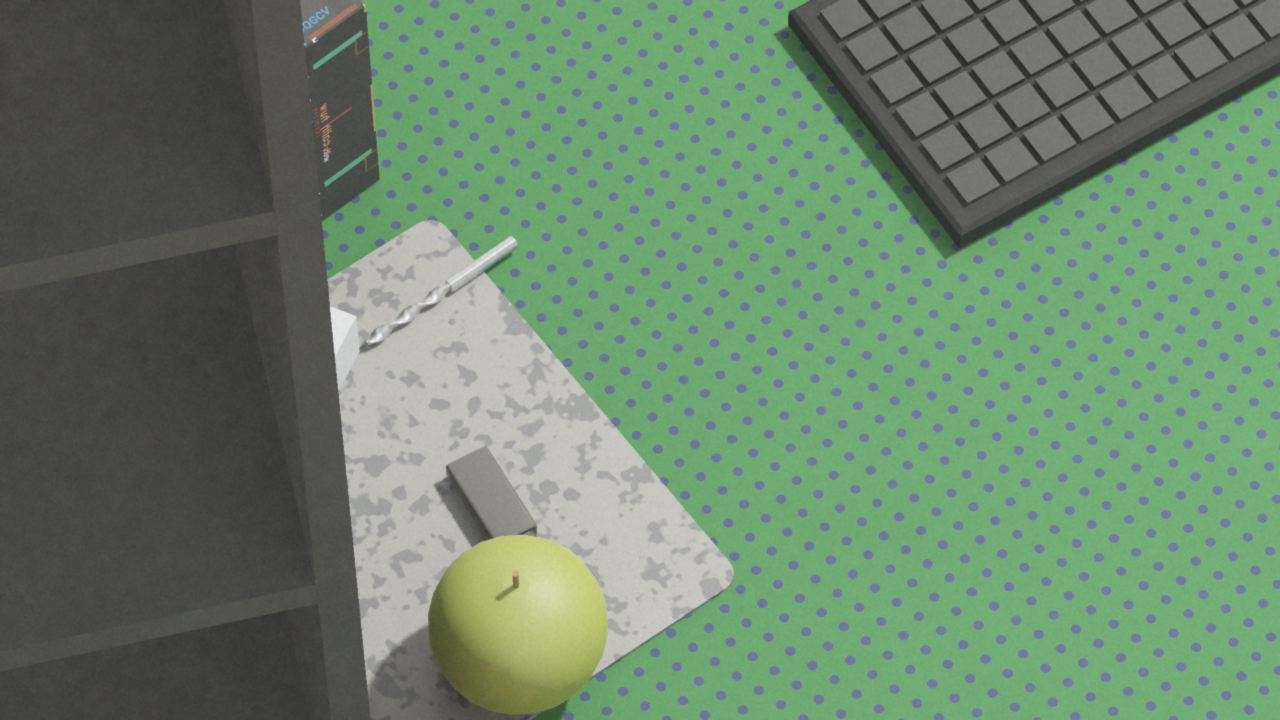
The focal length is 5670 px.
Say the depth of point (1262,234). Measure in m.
2.33 meters

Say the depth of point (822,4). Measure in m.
2.37 meters

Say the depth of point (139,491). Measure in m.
1.97 meters

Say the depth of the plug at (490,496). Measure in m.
2.26 meters

